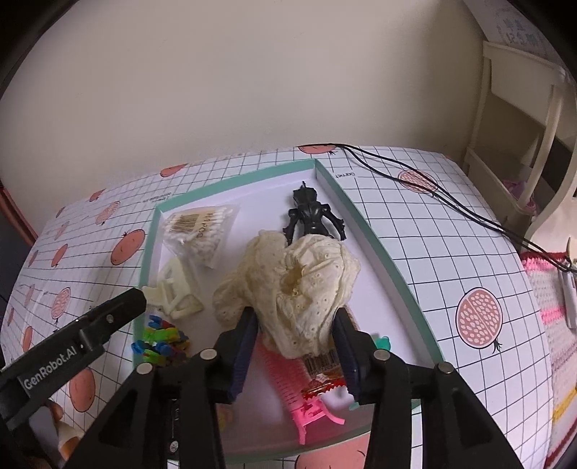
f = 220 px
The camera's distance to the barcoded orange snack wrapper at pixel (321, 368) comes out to 11.5 centimeters.
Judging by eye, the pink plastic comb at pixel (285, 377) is 12.7 centimeters from the camera.
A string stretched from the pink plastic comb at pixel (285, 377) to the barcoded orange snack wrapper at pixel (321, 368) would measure 2.8 centimeters.
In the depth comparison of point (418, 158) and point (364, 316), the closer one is point (364, 316).
